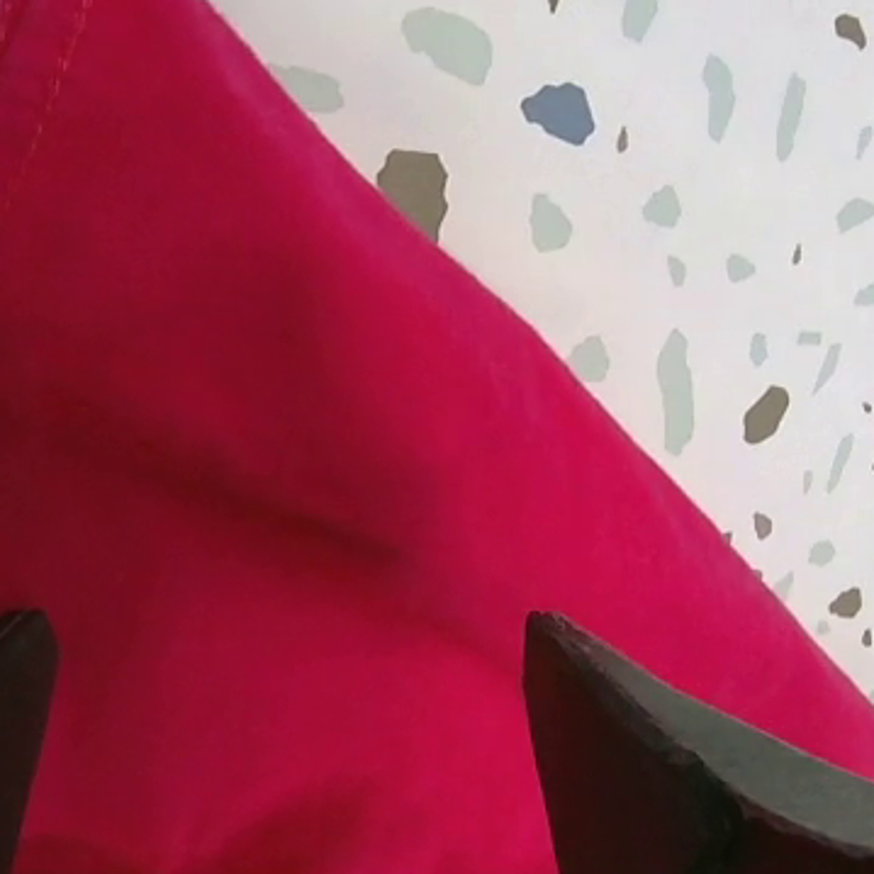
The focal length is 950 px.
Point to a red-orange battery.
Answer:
Can't see any red-orange battery.
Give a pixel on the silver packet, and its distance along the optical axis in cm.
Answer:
Not found.
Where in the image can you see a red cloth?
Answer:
(225, 612)
